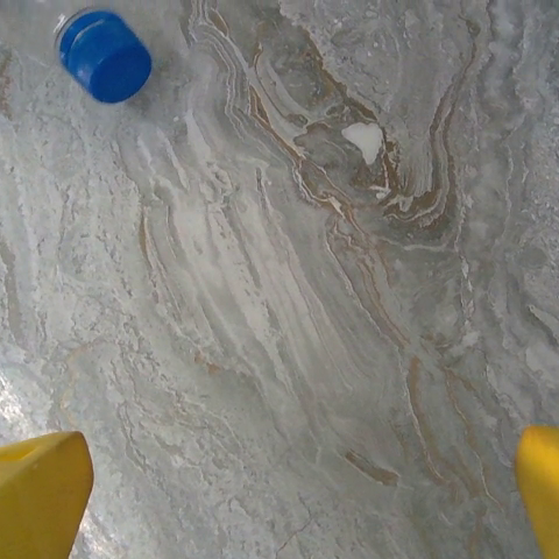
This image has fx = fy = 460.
Query: To approach the blue-capped bottle located at [77, 34] from its side facing away from the gripper, should you come in from the left or right, in the camera's view?
Result: Left.
Query: Moving the blue-capped bottle located at [77, 34] away from the photo's centre by pulling: which side is the puller on, left or right?
Result: Left.
Query: To set a sponge in the opposite half of the image from the blue cap located at [103, 52], should the robot put it in the right or left half?
Result: Right.
